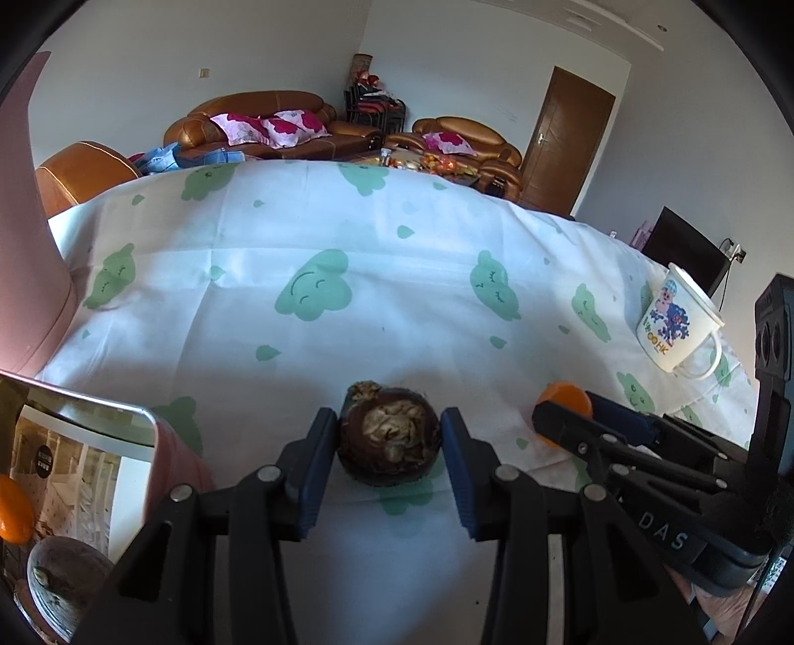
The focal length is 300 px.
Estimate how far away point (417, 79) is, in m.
2.879
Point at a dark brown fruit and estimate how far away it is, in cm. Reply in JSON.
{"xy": [390, 437], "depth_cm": 10.3}
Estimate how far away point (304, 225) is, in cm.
21.2
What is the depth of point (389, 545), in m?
0.104
